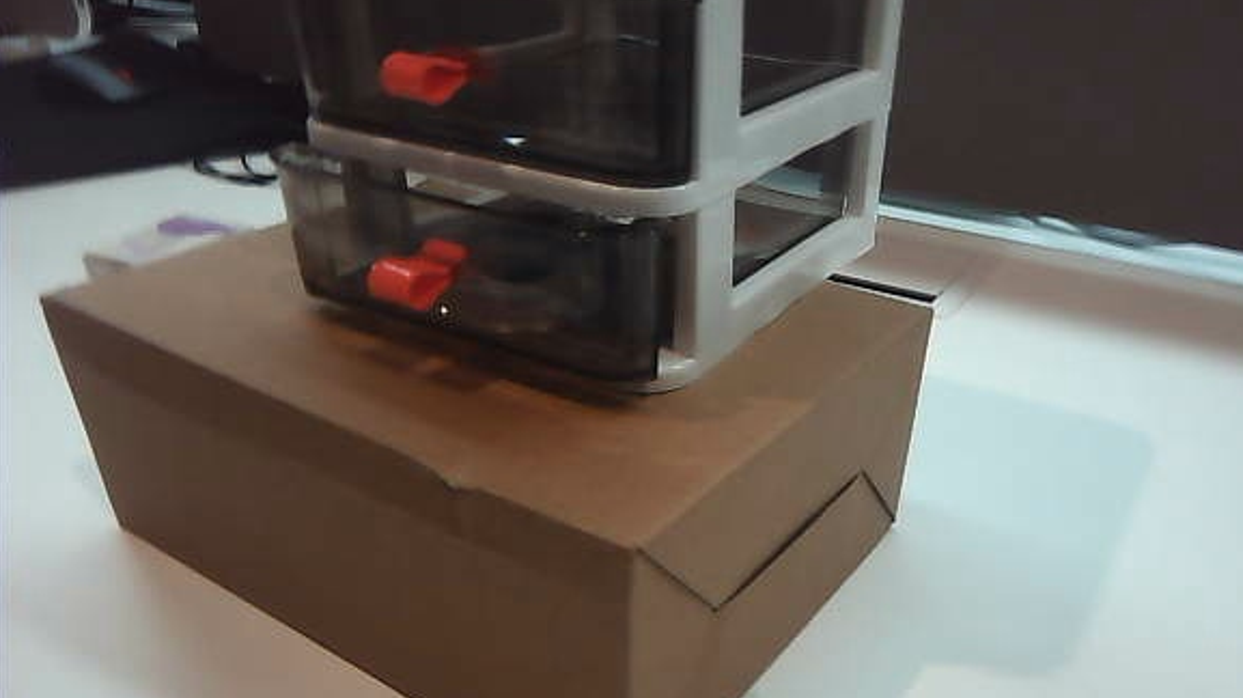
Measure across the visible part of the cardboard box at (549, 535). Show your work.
True size ≈ 26.4 cm
Edge pixels: (109, 491), (855, 566)
Apparent size = √((855 − 109)² + (566 − 491)²) = 750 px
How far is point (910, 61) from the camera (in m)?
0.628
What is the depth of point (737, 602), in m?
0.272
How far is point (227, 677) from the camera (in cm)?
29.9
